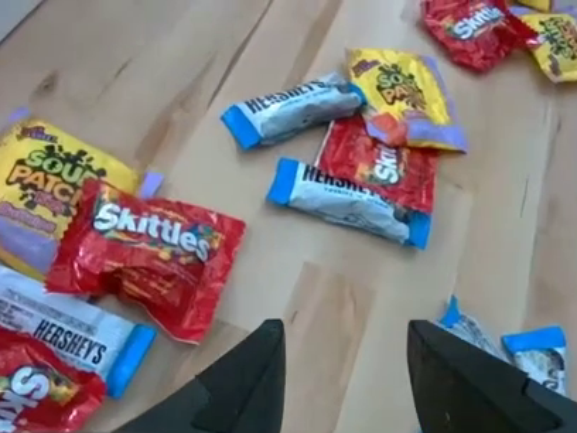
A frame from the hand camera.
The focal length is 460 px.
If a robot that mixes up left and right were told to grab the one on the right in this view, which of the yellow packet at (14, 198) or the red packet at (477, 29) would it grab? The yellow packet.
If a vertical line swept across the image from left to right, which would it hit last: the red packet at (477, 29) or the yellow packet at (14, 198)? The red packet.
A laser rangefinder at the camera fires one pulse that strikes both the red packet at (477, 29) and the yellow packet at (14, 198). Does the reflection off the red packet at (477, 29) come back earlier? No.
